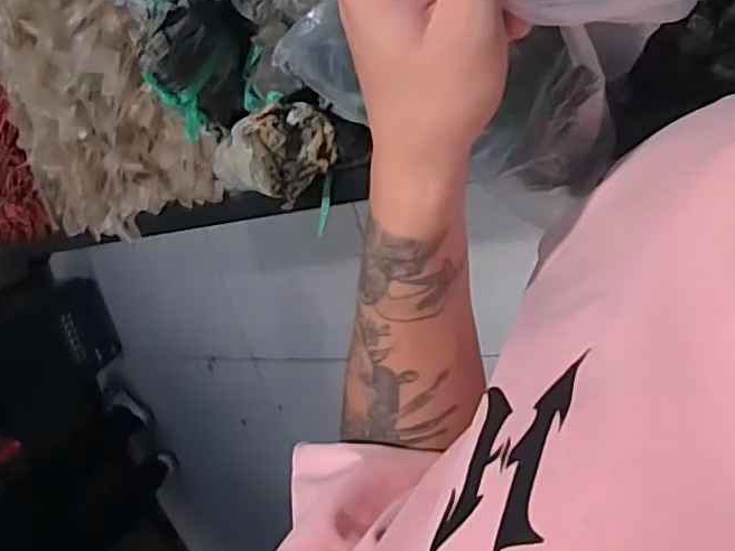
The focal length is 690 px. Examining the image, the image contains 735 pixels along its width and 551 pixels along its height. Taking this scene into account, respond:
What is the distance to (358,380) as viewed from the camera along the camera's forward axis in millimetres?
365

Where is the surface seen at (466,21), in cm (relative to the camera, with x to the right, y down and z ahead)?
(3.2, -8.7, 22.4)

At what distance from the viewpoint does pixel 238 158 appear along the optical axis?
60.1cm

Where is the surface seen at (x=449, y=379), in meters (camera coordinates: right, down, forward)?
(0.042, 0.055, 0.360)

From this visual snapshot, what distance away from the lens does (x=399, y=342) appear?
13.24 inches

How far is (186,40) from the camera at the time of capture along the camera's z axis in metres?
0.53

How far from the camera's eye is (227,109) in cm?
62.7

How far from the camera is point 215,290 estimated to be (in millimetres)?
2279

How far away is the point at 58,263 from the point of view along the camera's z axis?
299.4 cm

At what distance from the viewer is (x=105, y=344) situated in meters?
2.83

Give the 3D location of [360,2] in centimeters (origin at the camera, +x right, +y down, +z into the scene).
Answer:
(-0.6, -9.5, 23.0)

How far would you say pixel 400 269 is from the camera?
303 mm
